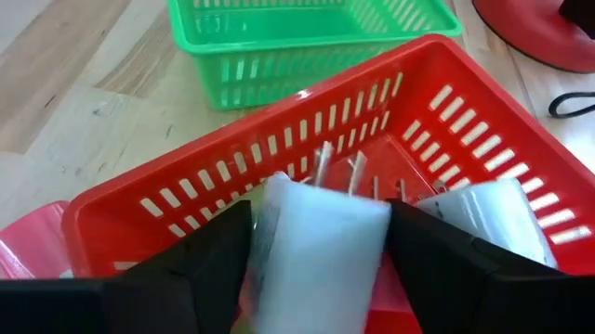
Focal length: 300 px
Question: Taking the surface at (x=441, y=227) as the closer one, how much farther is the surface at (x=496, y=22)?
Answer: 7.6 in

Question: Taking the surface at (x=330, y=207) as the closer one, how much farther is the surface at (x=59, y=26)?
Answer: 3.7 in

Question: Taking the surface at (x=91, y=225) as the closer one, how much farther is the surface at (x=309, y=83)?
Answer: 3.3 in

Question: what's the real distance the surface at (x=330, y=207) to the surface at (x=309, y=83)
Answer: 3.9 in

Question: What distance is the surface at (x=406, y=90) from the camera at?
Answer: 6.0 in

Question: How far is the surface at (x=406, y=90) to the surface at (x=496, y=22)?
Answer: 7.8 in

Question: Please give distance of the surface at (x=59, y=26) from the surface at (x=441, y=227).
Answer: 9.3 in

